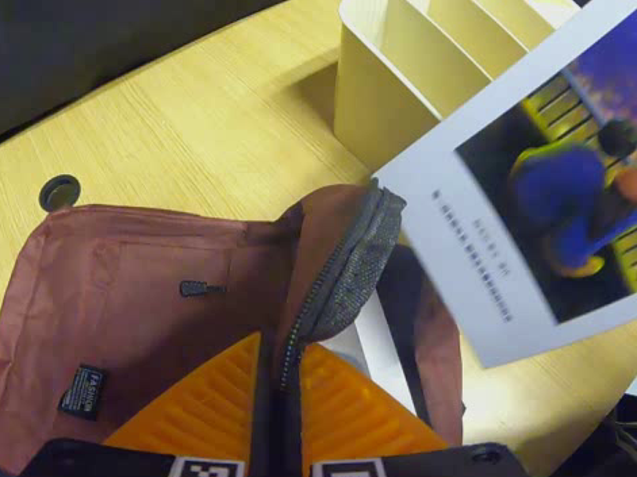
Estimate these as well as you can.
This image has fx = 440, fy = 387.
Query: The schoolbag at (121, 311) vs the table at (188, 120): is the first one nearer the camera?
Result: Yes
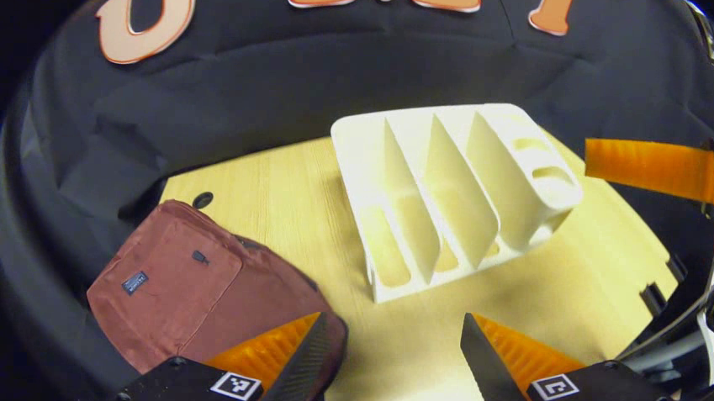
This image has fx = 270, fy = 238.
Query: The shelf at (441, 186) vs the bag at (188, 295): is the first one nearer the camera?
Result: No
